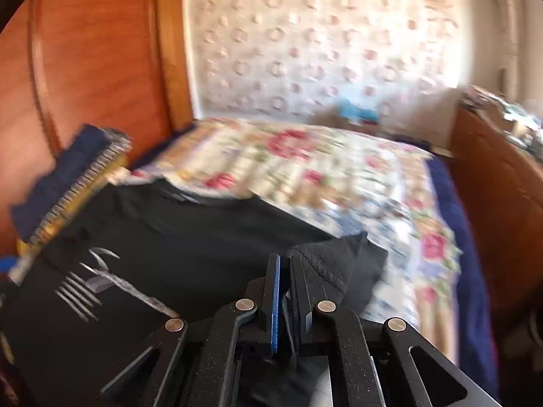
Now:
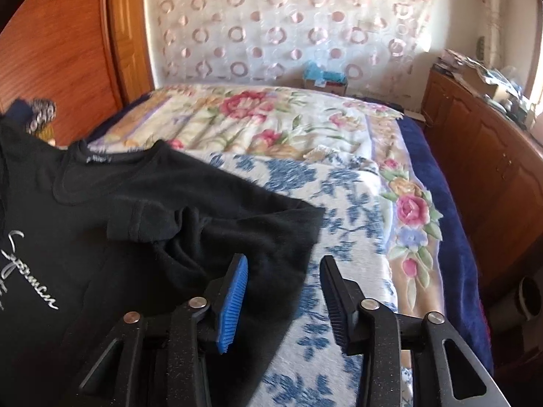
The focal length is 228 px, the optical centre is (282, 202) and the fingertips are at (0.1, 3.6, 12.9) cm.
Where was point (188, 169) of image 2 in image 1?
[283, 221]
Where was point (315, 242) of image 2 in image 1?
[356, 270]
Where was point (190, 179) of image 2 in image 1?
[286, 229]
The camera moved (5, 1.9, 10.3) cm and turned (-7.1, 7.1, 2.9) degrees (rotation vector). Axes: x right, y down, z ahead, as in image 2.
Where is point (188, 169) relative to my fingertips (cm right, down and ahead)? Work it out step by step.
Match in image 1: (283, 221)
Lens distortion: too large to triangulate
Estimated depth ≈ 19.7 cm
Right of the camera ≈ -8.7 cm
Down from the camera ≈ -3.1 cm
From the fingertips = (right, down, depth) − fingertips = (-8.7, -3.1, 19.7) − (0.1, 3.6, 12.9) = (-8.8, -6.7, 6.8) cm
Between the fingers? no
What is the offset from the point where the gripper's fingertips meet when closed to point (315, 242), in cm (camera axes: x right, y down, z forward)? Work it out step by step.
Match in image 1: (356, 270)
Lens distortion: too large to triangulate
Estimated depth ≈ 14.4 cm
Right of the camera = (x − centre x) × depth / focal length = (315 − 282) × 14.4 / 228 = 2.1 cm
Down from the camera = (y − centre y) × depth / focal length = (242 − 202) × 14.4 / 228 = 2.5 cm
From the fingertips = (right, down, depth) − fingertips = (2.1, 2.5, 14.4) − (0.1, 3.6, 12.9) = (2.0, -1.1, 1.5) cm
Between the fingers? no
